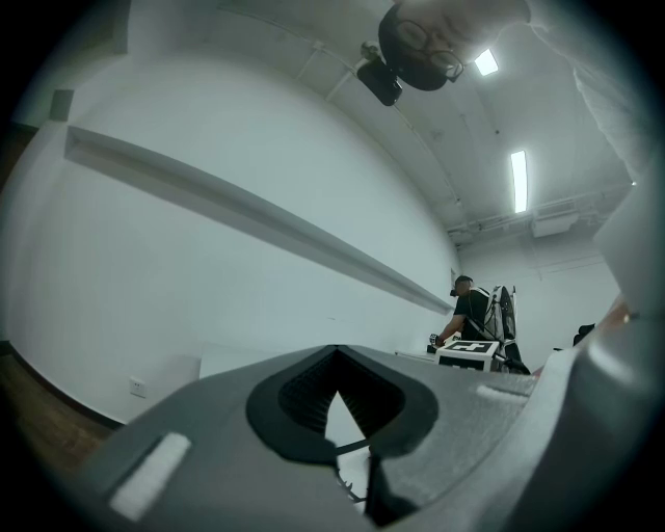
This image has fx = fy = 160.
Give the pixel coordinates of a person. (470, 313)
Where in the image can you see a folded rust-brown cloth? not in frame
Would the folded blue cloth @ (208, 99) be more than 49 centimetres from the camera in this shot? can't see any folded blue cloth
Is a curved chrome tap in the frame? no
